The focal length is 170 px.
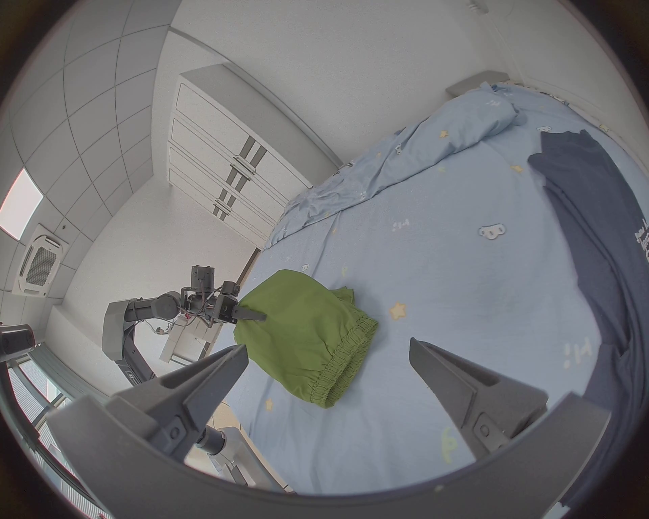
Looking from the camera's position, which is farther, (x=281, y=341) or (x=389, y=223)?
(x=389, y=223)

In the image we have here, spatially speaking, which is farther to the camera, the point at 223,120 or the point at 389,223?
the point at 223,120

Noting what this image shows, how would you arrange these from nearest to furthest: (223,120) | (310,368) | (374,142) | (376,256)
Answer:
(310,368)
(376,256)
(223,120)
(374,142)

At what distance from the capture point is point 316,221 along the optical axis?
894mm

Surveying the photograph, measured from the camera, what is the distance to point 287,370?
0.301 metres

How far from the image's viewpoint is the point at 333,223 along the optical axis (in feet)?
2.456

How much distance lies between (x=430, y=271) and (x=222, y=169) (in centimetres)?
190.8

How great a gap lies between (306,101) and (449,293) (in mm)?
1757

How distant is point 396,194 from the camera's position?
53.9 centimetres

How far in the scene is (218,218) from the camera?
88.60 inches

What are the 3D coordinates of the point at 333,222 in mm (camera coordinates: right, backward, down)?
(41, -764, -169)

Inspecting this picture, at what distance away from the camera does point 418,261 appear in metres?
0.345

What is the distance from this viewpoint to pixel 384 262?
416mm

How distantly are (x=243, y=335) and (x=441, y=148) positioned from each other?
757 millimetres

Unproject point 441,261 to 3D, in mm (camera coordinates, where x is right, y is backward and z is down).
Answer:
(230, -303, 2)

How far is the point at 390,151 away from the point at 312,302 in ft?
2.126

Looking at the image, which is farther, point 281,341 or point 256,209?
point 256,209

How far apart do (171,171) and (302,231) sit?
2.137 meters

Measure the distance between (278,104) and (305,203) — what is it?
1.162m

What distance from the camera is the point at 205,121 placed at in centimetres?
104.0

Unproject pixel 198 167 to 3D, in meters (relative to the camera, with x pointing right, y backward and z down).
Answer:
(-1.345, -1.499, -0.995)

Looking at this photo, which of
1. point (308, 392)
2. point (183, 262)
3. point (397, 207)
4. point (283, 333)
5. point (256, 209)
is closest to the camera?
point (308, 392)

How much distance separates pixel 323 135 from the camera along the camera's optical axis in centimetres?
144.4
